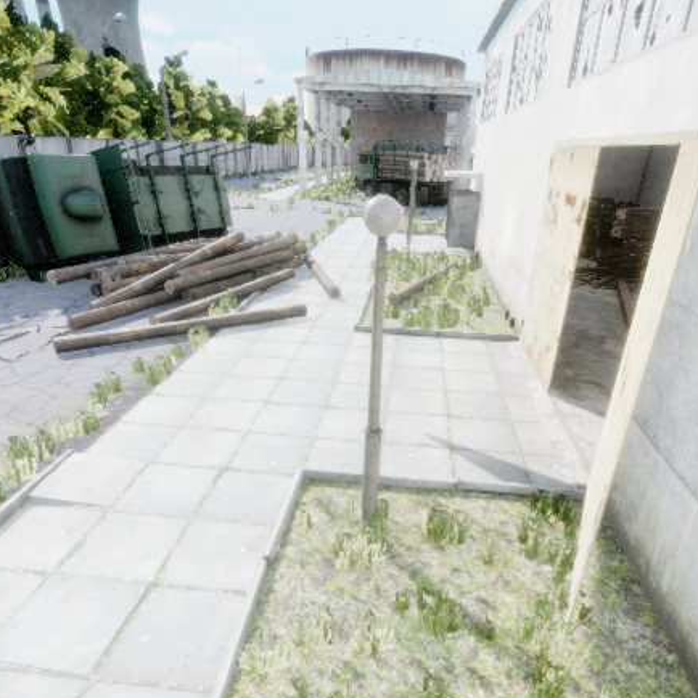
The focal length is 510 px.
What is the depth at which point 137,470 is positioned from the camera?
6.60 metres

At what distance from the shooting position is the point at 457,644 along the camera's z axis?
4.17 meters

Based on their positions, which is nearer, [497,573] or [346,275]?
[497,573]

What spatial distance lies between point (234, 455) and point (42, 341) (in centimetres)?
628

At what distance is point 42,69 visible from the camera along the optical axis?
74.8 feet

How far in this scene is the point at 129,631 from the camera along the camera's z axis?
4295 millimetres

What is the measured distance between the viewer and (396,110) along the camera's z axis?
59.7 metres

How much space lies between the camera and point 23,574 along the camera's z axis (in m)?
4.91

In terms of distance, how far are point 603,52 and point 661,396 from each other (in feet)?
82.1

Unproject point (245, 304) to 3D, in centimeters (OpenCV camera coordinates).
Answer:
(-267, -107, 1372)

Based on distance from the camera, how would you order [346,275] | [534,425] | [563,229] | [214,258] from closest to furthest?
[534,425]
[563,229]
[214,258]
[346,275]

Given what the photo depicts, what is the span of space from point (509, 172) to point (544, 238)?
236 inches

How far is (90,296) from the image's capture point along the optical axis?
14350mm

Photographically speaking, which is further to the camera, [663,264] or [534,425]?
[534,425]

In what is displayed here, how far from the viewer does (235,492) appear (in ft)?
20.3

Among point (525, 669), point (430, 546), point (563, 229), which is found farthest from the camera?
point (563, 229)

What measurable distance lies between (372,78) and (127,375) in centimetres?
3733

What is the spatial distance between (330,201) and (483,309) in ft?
99.8

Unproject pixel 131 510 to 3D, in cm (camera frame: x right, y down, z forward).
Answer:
(-251, 188, 586)

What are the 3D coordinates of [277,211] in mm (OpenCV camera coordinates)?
(-4480, -8536, 34299)

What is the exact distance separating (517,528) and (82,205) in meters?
15.3

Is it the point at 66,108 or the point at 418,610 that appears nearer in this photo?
the point at 418,610

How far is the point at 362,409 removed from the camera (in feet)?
27.5
